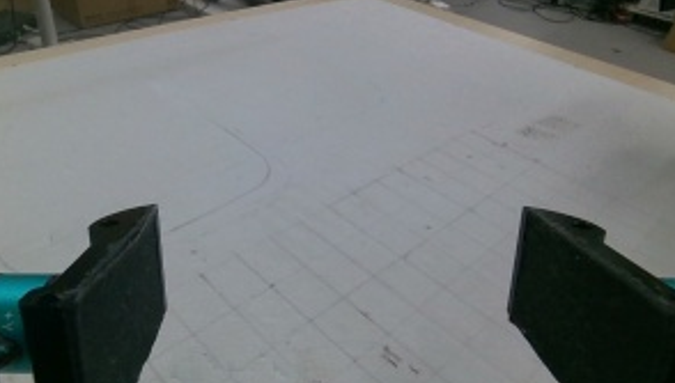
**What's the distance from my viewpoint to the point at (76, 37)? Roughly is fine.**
It's 2.04m away.

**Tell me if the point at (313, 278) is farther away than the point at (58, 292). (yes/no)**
Yes.

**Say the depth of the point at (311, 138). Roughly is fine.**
0.31m from the camera.

